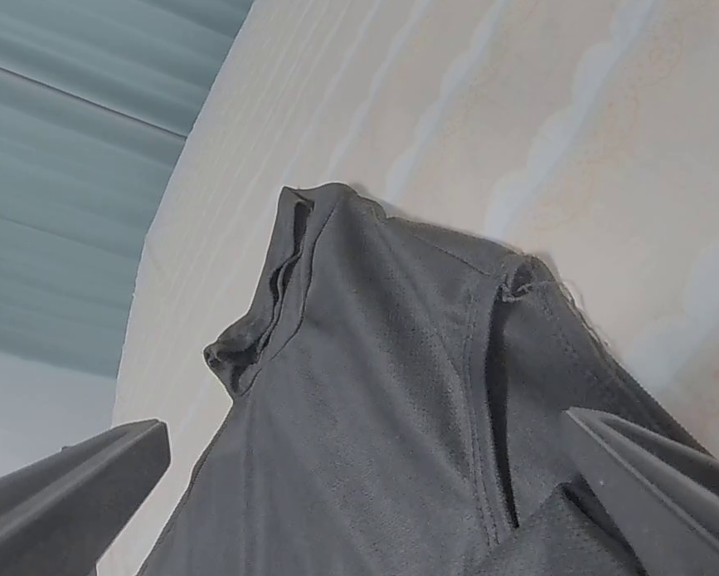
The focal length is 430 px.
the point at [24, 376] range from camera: 1999 millimetres.
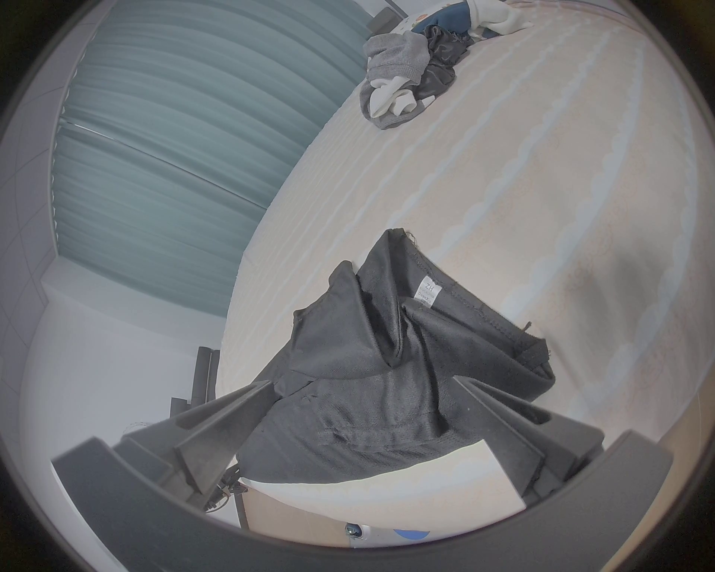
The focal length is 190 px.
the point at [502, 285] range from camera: 115 millimetres.
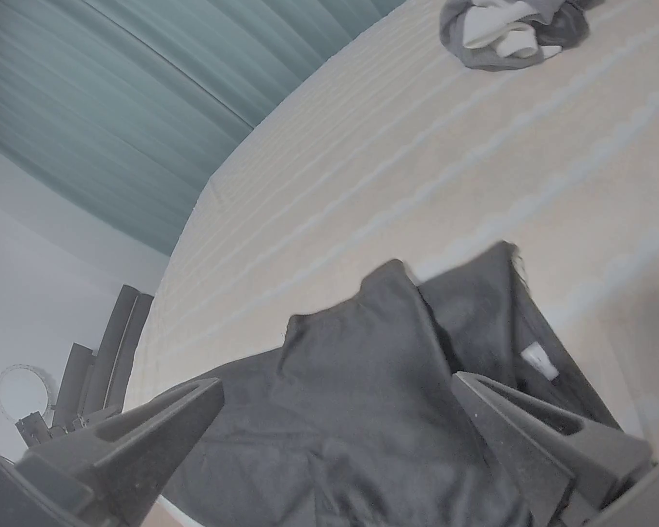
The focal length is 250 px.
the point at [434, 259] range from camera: 190 millimetres.
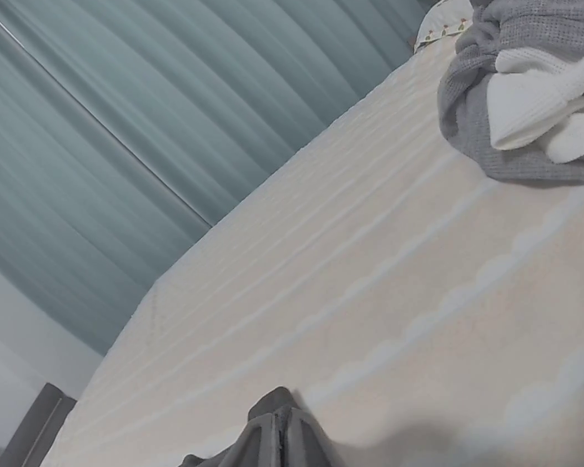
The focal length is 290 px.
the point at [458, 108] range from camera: 260 millimetres.
